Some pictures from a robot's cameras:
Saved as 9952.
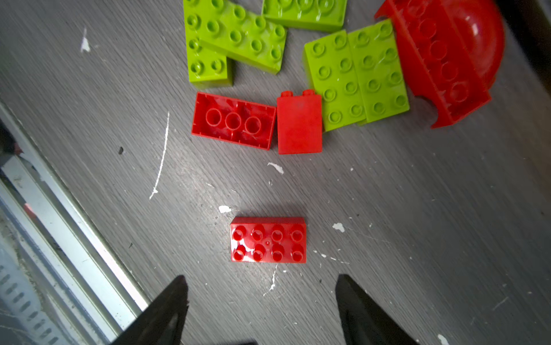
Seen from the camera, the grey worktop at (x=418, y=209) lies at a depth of 16.6 centimeters.
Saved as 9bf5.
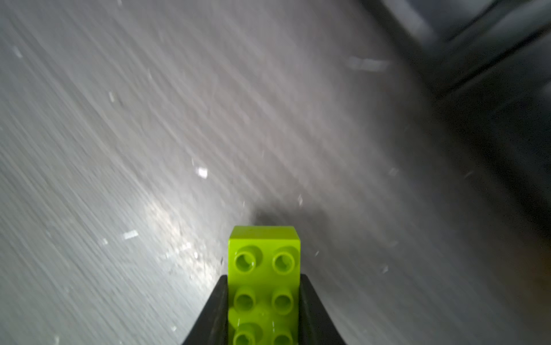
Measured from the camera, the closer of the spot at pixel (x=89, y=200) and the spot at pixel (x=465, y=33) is the spot at pixel (x=465, y=33).
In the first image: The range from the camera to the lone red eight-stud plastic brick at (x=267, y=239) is 16.0 centimeters.
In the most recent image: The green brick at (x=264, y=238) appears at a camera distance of 8.4 centimeters.
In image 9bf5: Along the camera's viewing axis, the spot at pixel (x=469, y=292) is 11.1 centimeters out.
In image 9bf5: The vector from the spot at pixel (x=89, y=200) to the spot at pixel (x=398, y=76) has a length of 20.2 centimeters.
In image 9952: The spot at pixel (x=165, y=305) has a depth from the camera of 6.8 centimeters.
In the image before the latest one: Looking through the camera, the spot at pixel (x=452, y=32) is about 13.7 centimeters away.
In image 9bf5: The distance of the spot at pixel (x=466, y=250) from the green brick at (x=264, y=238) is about 12.2 centimeters.
